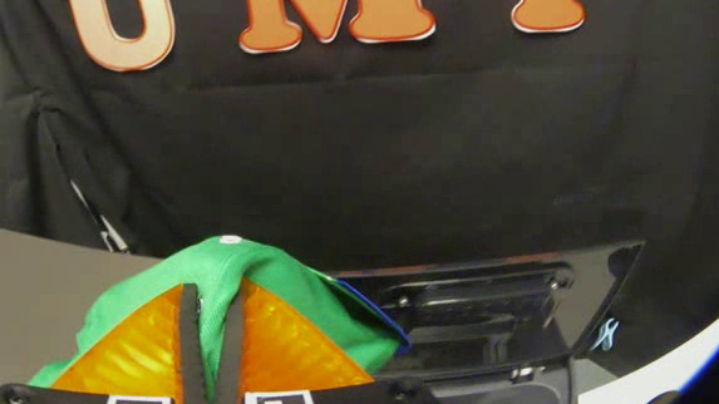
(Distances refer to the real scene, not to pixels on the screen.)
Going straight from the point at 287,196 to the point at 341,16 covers 46 cm.
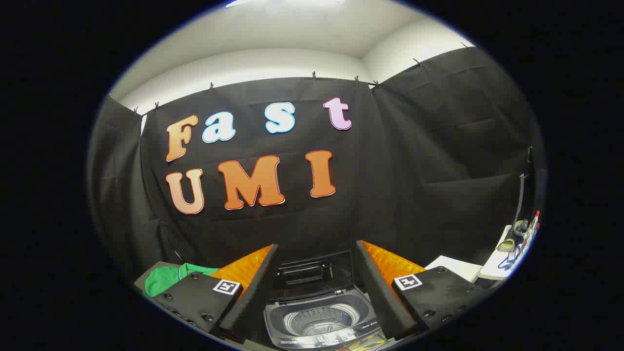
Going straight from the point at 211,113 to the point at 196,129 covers 17 cm.
